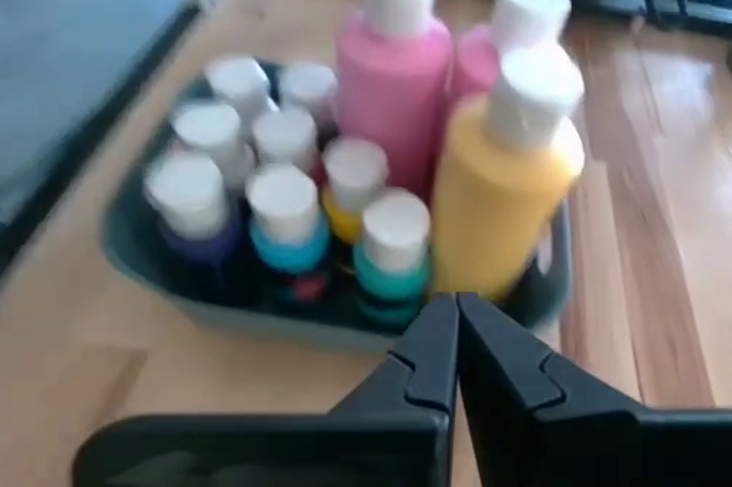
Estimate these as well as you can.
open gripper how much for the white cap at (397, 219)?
The estimated width of the white cap at (397, 219) is 2.6 centimeters.
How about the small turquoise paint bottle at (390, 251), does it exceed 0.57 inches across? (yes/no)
yes
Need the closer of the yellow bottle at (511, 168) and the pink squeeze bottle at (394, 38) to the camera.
In the comparison between the yellow bottle at (511, 168) and the pink squeeze bottle at (394, 38), the closer to the camera is the yellow bottle.
